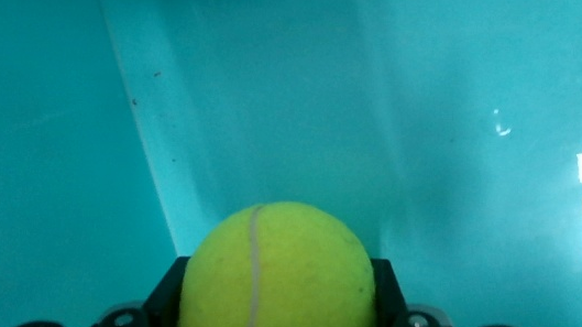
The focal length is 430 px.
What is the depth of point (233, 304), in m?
0.125
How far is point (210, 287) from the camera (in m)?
0.129
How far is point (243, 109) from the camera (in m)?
0.180
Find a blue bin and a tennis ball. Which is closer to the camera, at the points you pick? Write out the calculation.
Blue bin: pixel (407, 45), depth ~ 15.5 cm
Tennis ball: pixel (278, 301), depth ~ 12.5 cm
Comparison: 12.5 < 15.5
Closer: tennis ball
